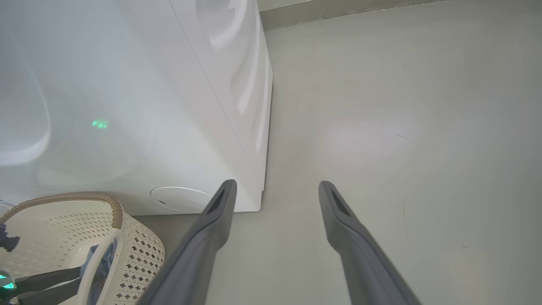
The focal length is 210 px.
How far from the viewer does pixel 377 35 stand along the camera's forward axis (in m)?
0.636

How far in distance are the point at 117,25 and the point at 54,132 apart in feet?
0.524

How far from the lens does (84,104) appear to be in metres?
0.167

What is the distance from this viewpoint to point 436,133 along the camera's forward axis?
1.270ft

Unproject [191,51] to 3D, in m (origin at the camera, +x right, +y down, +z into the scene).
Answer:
(-0.069, -0.087, 0.177)

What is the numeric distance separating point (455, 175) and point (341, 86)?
0.308 meters

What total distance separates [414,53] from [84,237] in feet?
2.909

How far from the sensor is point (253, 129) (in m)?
0.350

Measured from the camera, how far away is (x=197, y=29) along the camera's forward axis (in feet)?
0.617

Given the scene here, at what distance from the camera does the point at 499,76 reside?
43.3 centimetres

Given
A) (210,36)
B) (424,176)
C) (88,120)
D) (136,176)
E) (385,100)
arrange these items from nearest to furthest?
(88,120), (210,36), (136,176), (424,176), (385,100)

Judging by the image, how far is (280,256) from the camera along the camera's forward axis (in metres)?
0.320

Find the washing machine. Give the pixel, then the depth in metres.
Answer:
[127,106], 0.167 metres

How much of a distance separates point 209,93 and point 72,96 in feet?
0.361

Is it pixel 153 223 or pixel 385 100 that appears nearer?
pixel 153 223

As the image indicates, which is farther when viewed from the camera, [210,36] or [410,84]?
[410,84]

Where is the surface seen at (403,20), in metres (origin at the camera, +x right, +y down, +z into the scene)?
(0.431, -0.433, 0.658)

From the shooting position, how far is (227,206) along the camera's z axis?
0.086 metres
